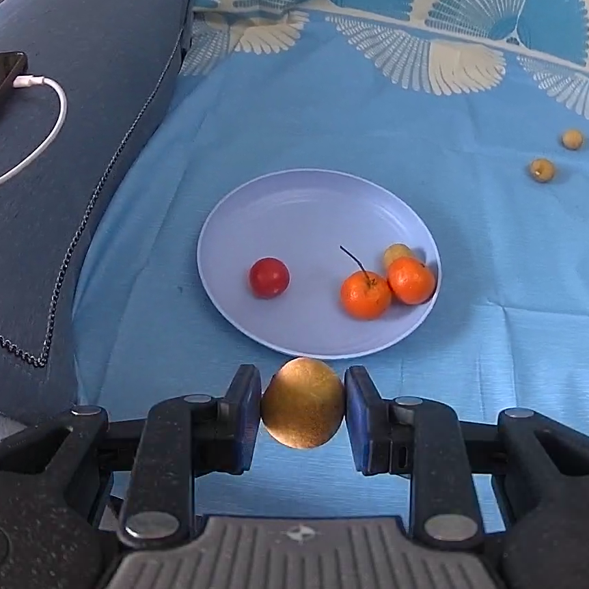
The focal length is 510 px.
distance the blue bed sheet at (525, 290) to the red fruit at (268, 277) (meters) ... 0.229
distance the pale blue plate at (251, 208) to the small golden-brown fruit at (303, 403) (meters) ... 0.332
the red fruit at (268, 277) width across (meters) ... 0.033
